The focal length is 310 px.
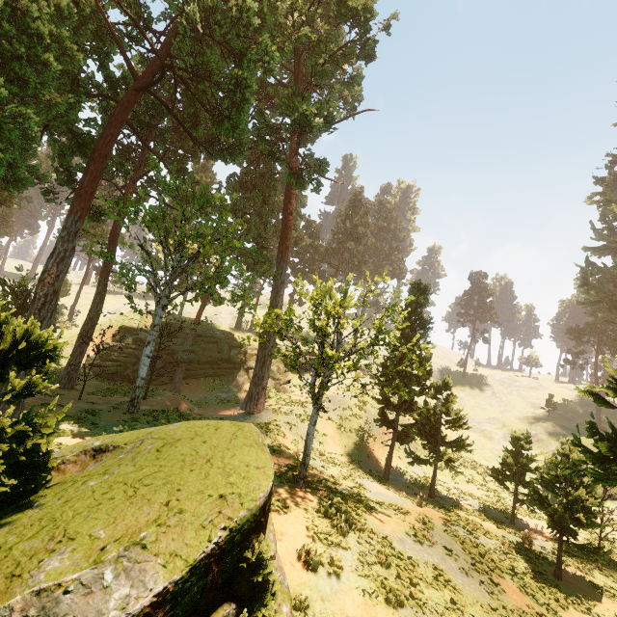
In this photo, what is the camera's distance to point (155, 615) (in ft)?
13.0

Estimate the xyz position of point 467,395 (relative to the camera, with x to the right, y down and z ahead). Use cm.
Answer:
(3096, 1703, 6022)

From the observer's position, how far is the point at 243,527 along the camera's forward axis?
5180 millimetres

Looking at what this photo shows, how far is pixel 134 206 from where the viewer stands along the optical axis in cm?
1817

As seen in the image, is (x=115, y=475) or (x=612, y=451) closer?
(x=115, y=475)

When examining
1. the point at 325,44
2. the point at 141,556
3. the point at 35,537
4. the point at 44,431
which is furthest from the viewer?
the point at 325,44

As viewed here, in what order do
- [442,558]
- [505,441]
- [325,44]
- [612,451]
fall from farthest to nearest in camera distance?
1. [505,441]
2. [325,44]
3. [442,558]
4. [612,451]

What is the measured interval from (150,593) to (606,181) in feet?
226

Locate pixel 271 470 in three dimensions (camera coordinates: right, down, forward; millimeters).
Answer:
(-765, 3349, 6359)

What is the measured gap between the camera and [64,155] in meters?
20.3

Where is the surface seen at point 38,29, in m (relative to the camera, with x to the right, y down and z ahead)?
(-12.11, -12.50, 13.81)

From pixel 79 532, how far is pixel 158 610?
4.97 ft

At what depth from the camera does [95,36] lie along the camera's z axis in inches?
774

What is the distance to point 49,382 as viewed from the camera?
23.5 metres

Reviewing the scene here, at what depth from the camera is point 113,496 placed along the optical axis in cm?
501

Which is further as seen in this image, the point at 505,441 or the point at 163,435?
the point at 505,441

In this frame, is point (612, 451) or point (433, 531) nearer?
point (612, 451)

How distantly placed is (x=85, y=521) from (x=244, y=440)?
314cm

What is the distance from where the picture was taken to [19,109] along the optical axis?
1323 centimetres

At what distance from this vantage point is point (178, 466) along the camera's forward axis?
5.87m

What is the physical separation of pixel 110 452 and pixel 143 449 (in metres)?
1.19

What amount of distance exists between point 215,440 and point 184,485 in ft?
5.62

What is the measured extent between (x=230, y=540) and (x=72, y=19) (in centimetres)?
2424
